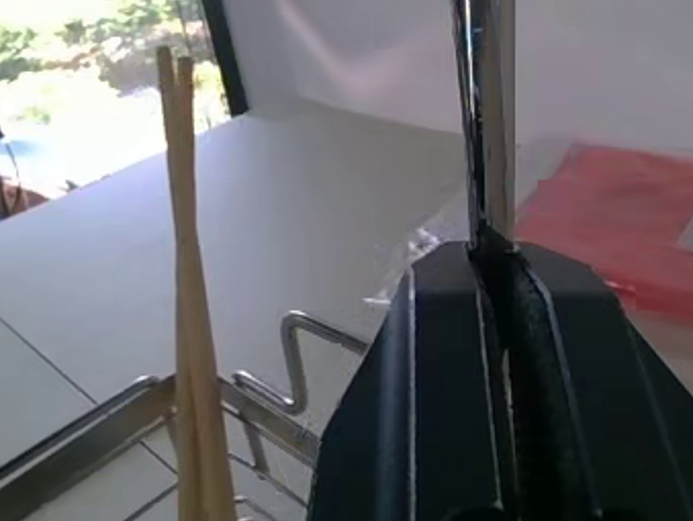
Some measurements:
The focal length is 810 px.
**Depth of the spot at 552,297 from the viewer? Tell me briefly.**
About 0.077 meters.

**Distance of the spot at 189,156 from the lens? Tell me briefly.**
Roughly 0.229 meters from the viewpoint.

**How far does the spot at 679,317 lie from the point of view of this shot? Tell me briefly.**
Somewhere near 0.419 meters.

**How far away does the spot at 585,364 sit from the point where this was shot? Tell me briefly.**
0.069 meters, roughly.

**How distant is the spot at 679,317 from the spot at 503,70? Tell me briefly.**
Somewhere around 0.375 meters.

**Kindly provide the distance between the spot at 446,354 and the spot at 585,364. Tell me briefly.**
Close to 0.012 meters.

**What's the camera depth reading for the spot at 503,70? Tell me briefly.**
0.082 meters.

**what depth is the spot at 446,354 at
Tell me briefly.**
0.072 meters or so.

